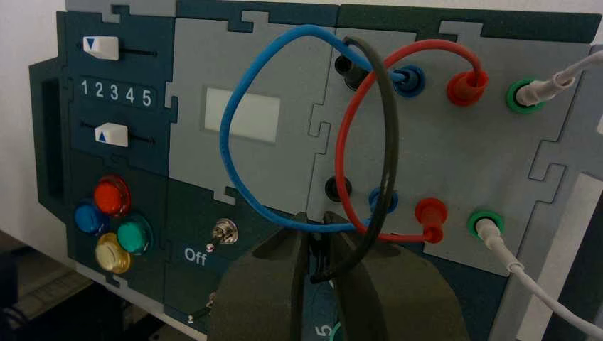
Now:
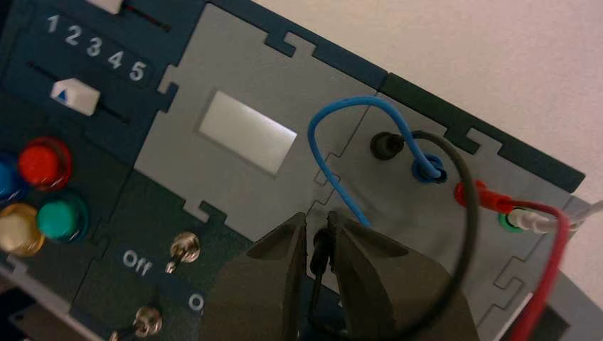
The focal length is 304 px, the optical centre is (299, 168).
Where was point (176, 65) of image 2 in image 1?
[171, 80]
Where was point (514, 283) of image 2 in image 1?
[554, 170]
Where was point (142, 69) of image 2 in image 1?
[149, 95]
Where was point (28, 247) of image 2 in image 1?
[121, 265]
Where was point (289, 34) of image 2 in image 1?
[243, 13]
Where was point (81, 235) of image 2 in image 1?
[151, 244]
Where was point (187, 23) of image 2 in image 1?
[167, 42]
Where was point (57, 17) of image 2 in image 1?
[85, 81]
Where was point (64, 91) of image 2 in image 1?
[102, 133]
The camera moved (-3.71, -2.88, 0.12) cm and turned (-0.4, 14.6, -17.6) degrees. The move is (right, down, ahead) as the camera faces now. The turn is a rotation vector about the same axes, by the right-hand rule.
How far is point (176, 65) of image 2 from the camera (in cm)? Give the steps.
Same point in image 1: (171, 80)
Lens distortion: small
Corrected for the turn = (171, 80) rotated by (0.4, -14.6, 17.6) degrees = (108, 12)
Parallax in x = 108 − 176 = -68 px
Pixels from centre = 108 − 299 = -191 px
Depth = (focal length × move right − pixels from centre × move ahead) / parallax = (304 × (-3.71) − (-191) × 0.12) / (-68) = (-1127.84 − (-22.92)) / (-68) = -1104.92 / (-68) = 16.2 cm
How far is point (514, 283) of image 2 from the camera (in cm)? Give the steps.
Same point in image 1: (554, 170)
Lens distortion: small
Corrected for the turn = (554, 170) rotated by (0.4, -14.6, 17.6) degrees = (434, 223)
Parallax in x = 434 − 514 = -80 px
Pixels from centre = 434 − 299 = 135 px
Depth = (focal length × move right − pixels from centre × move ahead) / parallax = (304 × (-3.71) − 135 × 0.12) / (-80) = (-1127.84 − 16.2) / (-80) = -1144.04 / (-80) = 14.3 cm
